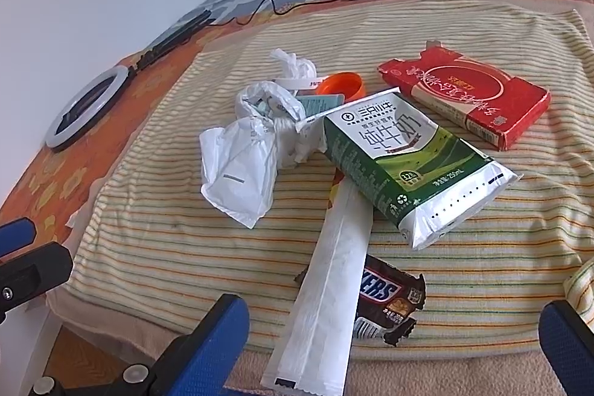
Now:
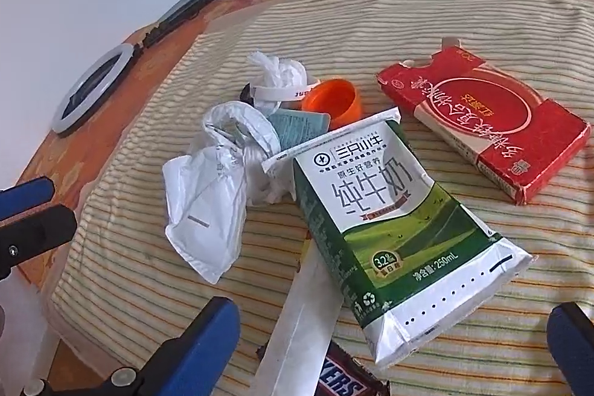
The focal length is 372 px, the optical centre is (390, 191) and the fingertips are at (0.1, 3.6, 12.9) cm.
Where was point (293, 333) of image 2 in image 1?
[335, 243]
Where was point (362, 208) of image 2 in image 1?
[385, 146]
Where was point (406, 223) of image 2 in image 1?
[420, 155]
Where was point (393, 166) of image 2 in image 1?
[404, 120]
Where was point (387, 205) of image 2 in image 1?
[403, 145]
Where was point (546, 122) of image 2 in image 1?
[515, 92]
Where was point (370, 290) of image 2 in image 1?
[402, 193]
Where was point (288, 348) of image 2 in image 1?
[333, 254]
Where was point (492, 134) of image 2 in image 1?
[475, 101]
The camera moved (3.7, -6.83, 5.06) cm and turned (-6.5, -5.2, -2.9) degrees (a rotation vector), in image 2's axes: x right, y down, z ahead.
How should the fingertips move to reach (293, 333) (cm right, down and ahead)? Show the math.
In image 1: (335, 243)
Lens distortion: too large to triangulate
Depth by eye ~ 17.8 cm
Right of the camera ~ -5.0 cm
Down from the camera ~ 7.3 cm
From the fingertips = (right, down, depth) - fingertips = (-5.0, 7.3, 17.8) - (0.1, 3.6, 12.9) = (-5.1, 3.7, 4.9) cm
Between the fingers? no
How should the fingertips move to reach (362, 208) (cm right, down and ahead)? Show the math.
In image 1: (385, 146)
Lens distortion: small
With the camera's turn undone = (385, 146) rotated by (6.5, 5.2, 2.9) degrees = (423, 103)
Parallax in y = 103 - 208 = -105 px
Pixels from centre = 103 - 191 = -88 px
Depth = (focal length * move down - pixels from centre * move ahead) / parallax = (372 * (-6.83) - (-88) * 5.06) / (-105) = (-2540.76 - (-445.28)) / (-105) = -2095.48 / (-105) = 20.0 cm
Right of the camera = (x - centre x) * depth / focal length = (362 - 390) * 20.0 / 372 = -1.5 cm
Down from the camera = (y - centre y) * depth / focal length = (208 - 191) * 20.0 / 372 = 0.9 cm
From the fingertips = (right, down, depth) - fingertips = (-1.5, 0.9, 20.0) - (0.1, 3.6, 12.9) = (-1.6, -2.7, 7.1) cm
Between the fingers? no
